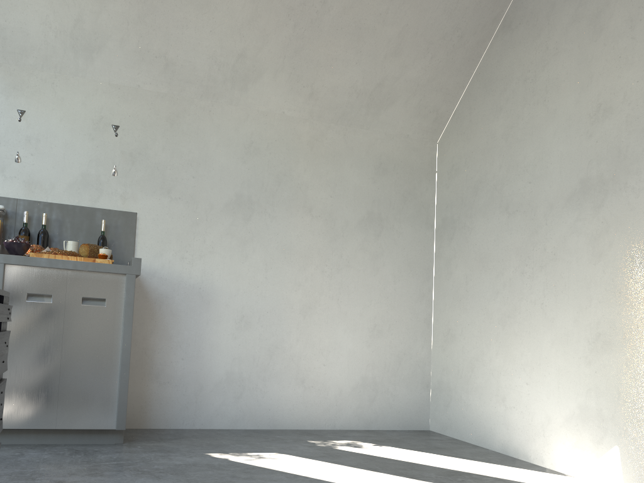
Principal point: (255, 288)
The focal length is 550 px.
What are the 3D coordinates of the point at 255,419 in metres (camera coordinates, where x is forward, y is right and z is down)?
(3.99, 0.00, 0.95)

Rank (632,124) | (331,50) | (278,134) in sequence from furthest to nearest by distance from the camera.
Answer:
(278,134)
(331,50)
(632,124)

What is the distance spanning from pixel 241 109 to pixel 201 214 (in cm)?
86

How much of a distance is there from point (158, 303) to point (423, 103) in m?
2.58

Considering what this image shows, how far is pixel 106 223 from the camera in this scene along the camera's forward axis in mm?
3740

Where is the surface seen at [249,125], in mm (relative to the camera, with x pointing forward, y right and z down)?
(4097, -17, -1214)

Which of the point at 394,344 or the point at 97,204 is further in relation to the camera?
the point at 394,344

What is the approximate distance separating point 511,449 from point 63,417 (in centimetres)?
280

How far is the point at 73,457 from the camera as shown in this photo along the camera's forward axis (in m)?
2.87

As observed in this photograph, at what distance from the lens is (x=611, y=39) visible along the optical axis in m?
3.08

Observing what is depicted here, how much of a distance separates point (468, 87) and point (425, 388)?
2.38m

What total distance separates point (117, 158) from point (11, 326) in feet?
4.61

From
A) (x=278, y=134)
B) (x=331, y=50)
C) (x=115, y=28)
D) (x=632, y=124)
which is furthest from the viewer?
(x=278, y=134)

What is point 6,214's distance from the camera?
140 inches

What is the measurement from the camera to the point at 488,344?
3.84 m

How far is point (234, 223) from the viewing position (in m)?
4.02

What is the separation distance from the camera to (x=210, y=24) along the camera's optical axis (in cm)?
365

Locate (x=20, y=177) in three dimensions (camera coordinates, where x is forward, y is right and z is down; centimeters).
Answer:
(361, -152, -73)

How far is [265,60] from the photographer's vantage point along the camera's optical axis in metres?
3.87

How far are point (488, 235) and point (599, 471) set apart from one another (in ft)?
5.49

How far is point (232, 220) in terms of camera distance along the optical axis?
4.02m

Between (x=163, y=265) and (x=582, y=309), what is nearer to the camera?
(x=582, y=309)
